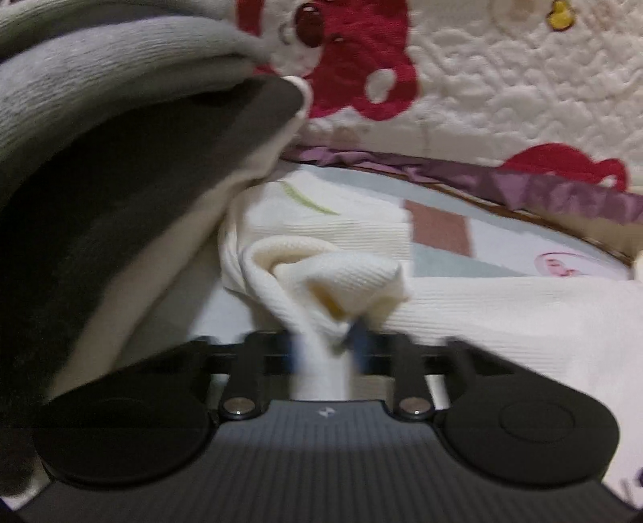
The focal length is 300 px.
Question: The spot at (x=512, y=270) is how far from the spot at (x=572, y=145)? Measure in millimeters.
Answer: Estimated: 184 mm.

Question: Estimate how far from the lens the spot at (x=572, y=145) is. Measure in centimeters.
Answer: 24.0 cm.

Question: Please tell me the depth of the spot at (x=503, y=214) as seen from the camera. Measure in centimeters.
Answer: Looks like 29.8 cm.

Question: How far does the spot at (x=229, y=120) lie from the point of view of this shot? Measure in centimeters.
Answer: About 16.9 cm from the camera.

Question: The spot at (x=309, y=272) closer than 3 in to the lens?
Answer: No.

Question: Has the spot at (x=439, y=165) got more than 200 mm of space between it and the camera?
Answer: Yes.

